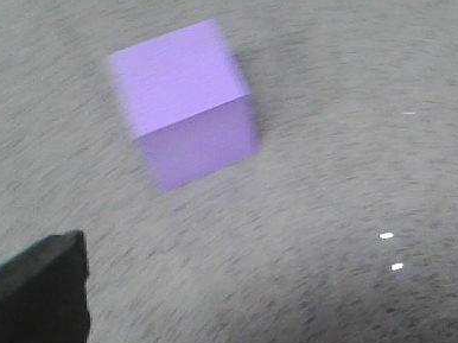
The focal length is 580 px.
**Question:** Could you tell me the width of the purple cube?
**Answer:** 0.064 m.

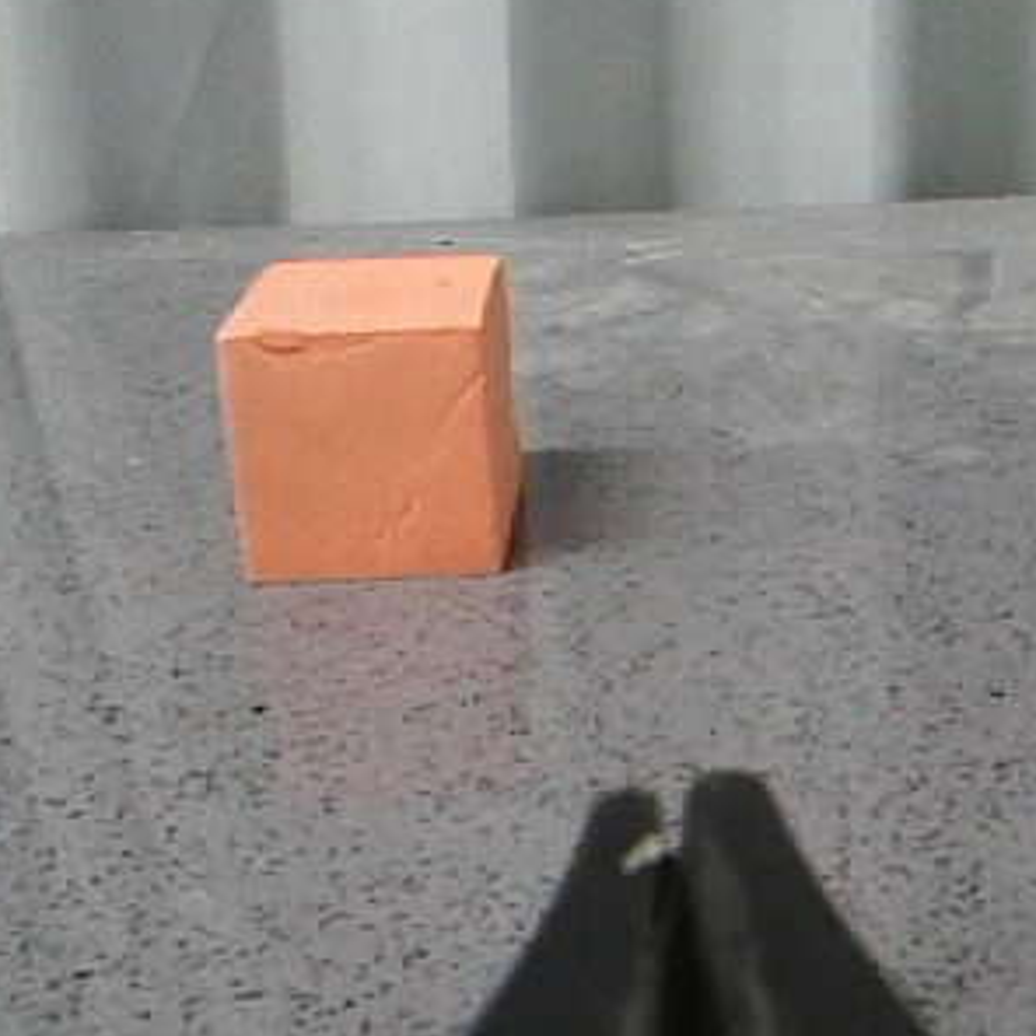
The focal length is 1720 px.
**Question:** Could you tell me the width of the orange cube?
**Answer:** 0.065 m.

